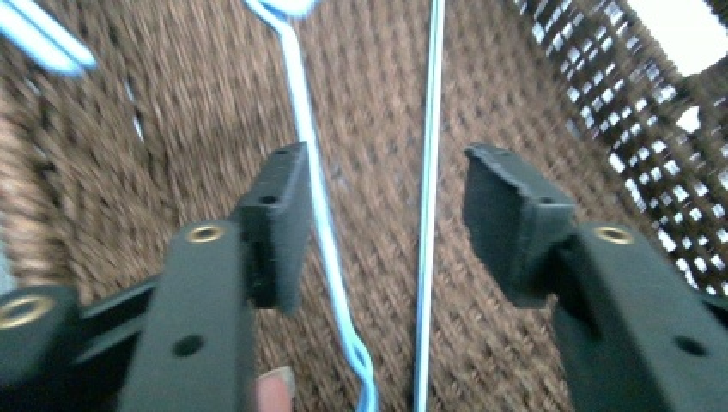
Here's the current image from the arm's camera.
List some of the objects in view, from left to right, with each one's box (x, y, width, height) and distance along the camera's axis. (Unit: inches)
brown woven basket: [0, 0, 728, 410]; 8.0 in
thin light blue stick: [414, 0, 31, 412]; 9.2 in

